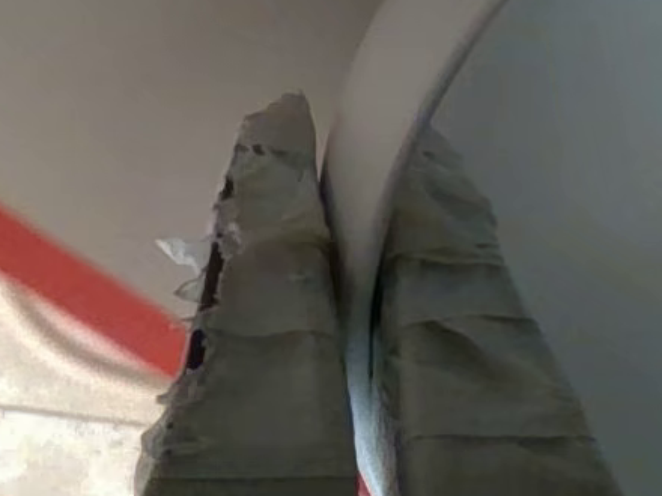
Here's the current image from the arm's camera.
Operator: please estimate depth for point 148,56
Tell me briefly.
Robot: 14.7 cm from the camera.
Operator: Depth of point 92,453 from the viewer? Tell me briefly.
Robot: Around 68.1 cm.
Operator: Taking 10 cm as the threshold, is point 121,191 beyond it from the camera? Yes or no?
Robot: yes
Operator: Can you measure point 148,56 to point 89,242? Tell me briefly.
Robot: Roughly 3.1 cm in a straight line.
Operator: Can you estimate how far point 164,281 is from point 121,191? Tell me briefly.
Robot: Looks like 1.7 cm.
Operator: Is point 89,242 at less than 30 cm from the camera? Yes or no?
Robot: yes
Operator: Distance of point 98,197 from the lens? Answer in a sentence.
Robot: I'd estimate 15.1 cm.
